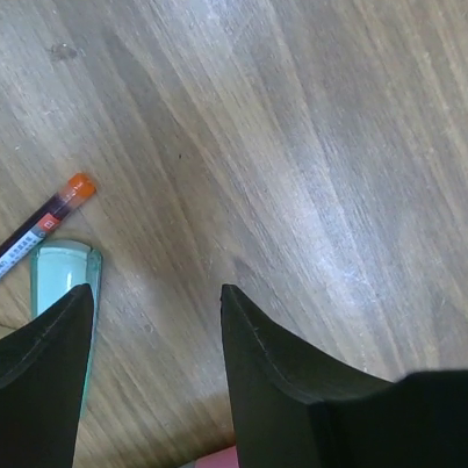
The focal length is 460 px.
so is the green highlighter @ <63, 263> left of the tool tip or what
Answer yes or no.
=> yes
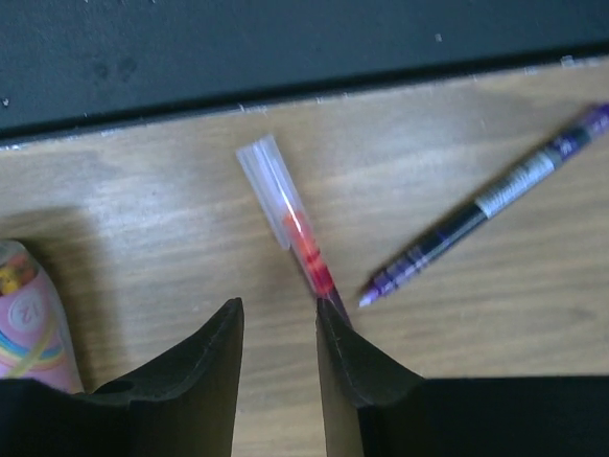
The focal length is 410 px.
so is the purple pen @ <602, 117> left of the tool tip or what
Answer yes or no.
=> no
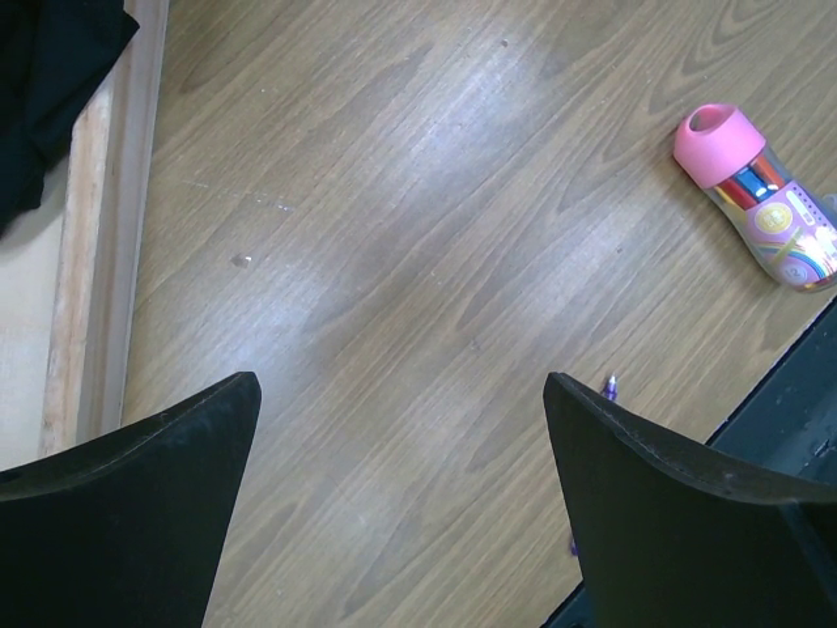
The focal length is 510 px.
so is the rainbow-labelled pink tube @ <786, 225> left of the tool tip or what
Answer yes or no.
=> no
